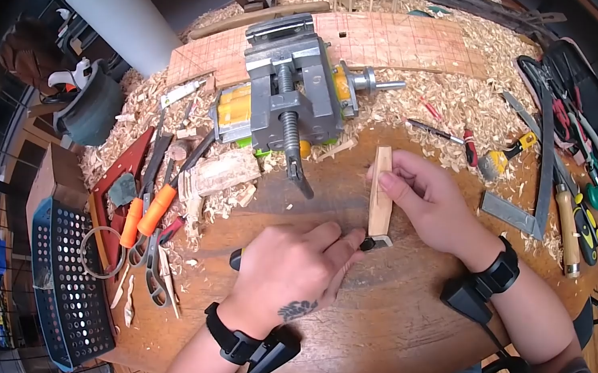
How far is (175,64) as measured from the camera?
1.243 feet

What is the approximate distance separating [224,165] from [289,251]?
164 mm

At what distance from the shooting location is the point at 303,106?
20.1 cm

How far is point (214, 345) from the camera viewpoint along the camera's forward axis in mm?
196

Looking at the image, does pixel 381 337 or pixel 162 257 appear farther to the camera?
pixel 162 257

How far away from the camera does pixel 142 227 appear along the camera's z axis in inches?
11.86

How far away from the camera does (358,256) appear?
0.802 feet

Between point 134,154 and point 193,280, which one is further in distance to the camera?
point 134,154

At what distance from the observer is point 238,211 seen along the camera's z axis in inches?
12.33

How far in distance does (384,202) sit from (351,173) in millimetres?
69

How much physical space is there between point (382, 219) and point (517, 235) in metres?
0.206

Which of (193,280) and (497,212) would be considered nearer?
(497,212)

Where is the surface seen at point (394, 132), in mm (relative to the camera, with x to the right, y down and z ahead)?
(124, -74, 305)

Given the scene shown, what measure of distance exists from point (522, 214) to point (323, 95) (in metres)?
0.298

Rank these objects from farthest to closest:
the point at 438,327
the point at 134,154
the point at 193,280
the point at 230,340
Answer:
the point at 134,154 → the point at 193,280 → the point at 438,327 → the point at 230,340

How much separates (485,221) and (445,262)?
0.080 m

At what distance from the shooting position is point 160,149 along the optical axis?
36.4 cm

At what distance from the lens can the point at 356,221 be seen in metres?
0.282

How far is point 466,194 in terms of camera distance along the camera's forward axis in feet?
0.861

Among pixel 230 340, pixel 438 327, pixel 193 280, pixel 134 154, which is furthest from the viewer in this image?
pixel 134 154

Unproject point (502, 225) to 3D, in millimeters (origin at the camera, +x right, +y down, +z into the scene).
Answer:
(265, 43, 240)

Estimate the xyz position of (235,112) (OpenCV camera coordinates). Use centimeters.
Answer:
(-8.3, -9.7, 30.2)

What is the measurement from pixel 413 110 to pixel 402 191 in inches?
5.79
